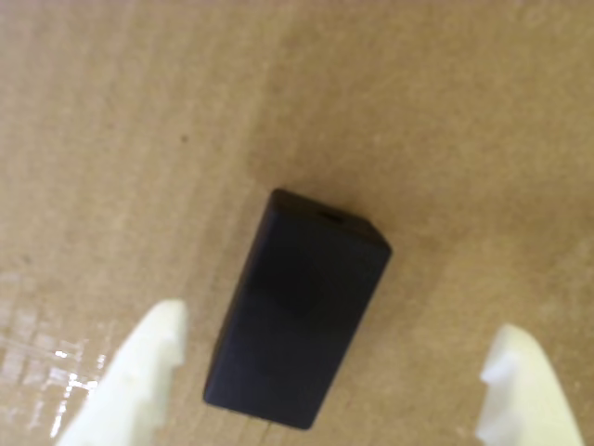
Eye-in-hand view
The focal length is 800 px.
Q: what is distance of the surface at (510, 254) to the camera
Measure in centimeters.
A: I'd estimate 14.1 centimetres.
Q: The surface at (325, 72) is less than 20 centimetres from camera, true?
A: yes
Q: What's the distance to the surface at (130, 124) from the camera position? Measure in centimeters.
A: Roughly 12.8 centimetres from the viewpoint.
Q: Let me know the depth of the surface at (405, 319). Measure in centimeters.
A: 14.5 centimetres or so.
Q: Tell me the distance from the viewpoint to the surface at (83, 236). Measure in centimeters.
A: That's 13.5 centimetres.
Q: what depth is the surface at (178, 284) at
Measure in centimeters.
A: 13.9 centimetres from the camera.
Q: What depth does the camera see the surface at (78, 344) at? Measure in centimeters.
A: Estimated at 14.3 centimetres.
